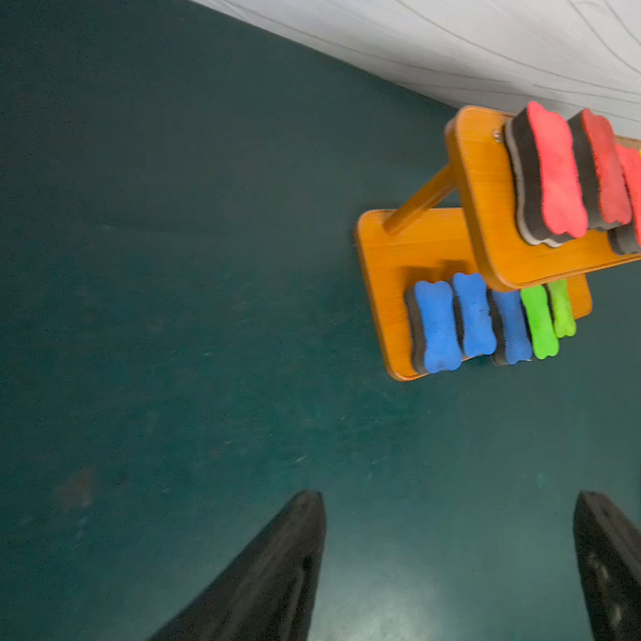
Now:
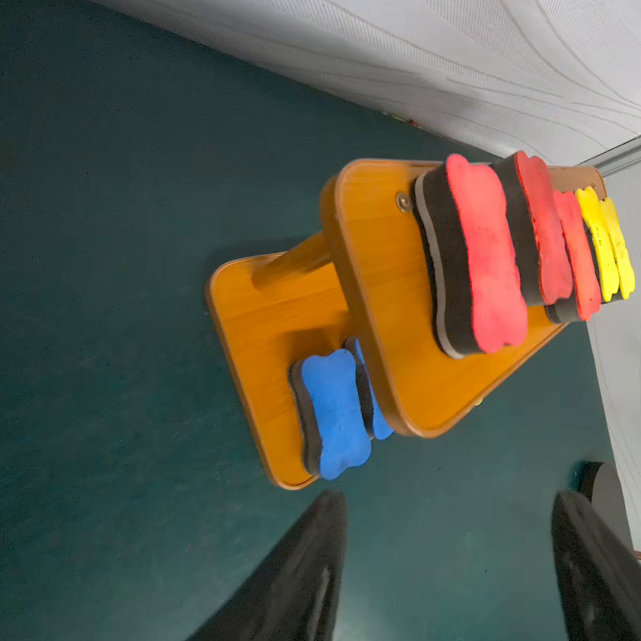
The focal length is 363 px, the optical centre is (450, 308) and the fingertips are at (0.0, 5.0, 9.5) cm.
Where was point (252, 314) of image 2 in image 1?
[383, 248]
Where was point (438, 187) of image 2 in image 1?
[521, 123]
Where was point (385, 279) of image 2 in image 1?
[485, 180]
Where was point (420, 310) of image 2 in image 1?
[507, 206]
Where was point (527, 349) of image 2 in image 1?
[593, 264]
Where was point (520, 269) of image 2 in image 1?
[582, 187]
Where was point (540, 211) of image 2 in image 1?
[601, 153]
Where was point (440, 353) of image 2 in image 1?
[521, 239]
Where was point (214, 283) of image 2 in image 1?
[360, 222]
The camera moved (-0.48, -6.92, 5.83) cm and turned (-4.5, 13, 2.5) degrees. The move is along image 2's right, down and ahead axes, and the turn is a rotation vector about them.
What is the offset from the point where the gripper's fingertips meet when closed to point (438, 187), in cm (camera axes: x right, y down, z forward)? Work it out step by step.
In image 1: (521, 123)
Lens distortion: small, but non-square pixels can throw off triangulation
Estimated depth: about 13.4 cm
Right of the camera: about -0.4 cm
Down from the camera: about -4.2 cm
Offset = (right, down, depth) - fingertips = (-0.4, -4.2, 13.4) - (0.0, 5.0, 9.5) = (-0.4, -9.2, 3.9) cm
Between the fingers? no
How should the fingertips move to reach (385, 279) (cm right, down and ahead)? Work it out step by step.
In image 1: (485, 180)
Lens distortion: small
With the camera's turn undone = (485, 180) rotated by (4.5, -13, -2.5) degrees = (396, 146)
Disparity in y = 146 - 279 = -133 px
Pixels from centre = 146 - 308 = -162 px
Depth = (focal length * move down - pixels from centre * move ahead) / disparity = (363 * (-6.92) - (-162) * 5.83) / (-133) = (-2511.96 - (-944.46)) / (-133) = -1567.5 / (-133) = 11.8 cm
Right of the camera = (x - centre x) * depth / focal length = (385 - 450) * 11.8 / 363 = -2.1 cm
Down from the camera = (y - centre y) * depth / focal length = (279 - 308) * 11.8 / 363 = -0.9 cm
Offset = (right, down, depth) - fingertips = (-2.1, -0.9, 11.8) - (0.0, 5.0, 9.5) = (-2.1, -5.9, 2.3) cm
Between the fingers? no
